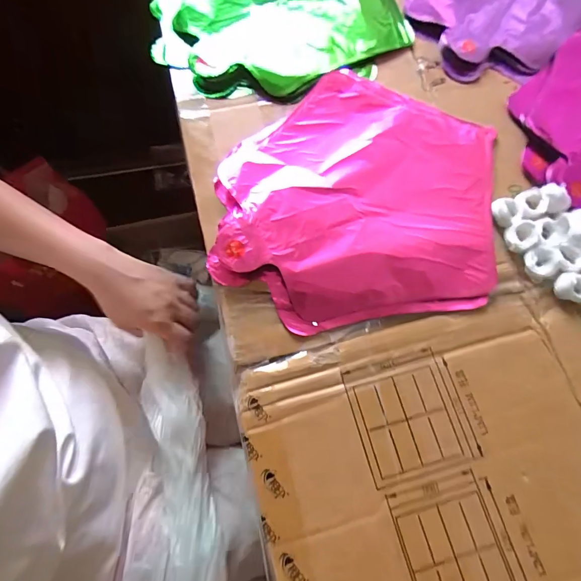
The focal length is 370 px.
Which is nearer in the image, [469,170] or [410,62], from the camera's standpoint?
[469,170]

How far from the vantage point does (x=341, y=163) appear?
0.33 meters

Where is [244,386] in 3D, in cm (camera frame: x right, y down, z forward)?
(-3.5, 7.3, 27.9)

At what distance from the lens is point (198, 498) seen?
1.283 ft

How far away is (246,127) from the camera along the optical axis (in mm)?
352

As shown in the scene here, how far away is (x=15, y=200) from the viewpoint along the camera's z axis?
0.36 metres

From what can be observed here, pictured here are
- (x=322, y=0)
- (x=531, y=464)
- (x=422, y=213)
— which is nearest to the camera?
(x=531, y=464)

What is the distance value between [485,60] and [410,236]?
0.25 meters

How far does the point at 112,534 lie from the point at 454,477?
1.056 ft

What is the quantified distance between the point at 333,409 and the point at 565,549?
0.17 m

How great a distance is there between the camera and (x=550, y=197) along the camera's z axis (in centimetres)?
32.6

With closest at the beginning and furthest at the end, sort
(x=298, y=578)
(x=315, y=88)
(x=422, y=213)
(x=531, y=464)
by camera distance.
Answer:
(x=298, y=578), (x=531, y=464), (x=422, y=213), (x=315, y=88)

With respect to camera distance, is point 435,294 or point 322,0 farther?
point 322,0

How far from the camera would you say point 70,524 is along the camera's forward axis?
0.32 m

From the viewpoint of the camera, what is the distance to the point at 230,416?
47.9 cm

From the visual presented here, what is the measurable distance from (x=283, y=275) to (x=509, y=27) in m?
0.40

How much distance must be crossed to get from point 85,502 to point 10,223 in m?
0.26

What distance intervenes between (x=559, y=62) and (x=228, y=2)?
36.7 centimetres

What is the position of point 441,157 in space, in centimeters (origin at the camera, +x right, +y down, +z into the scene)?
(14.0, -12.3, 34.1)

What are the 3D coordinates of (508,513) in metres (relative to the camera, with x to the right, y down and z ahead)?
(0.148, 0.152, 0.252)

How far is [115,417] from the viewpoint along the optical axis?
38.5cm

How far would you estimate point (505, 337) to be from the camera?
29.1cm
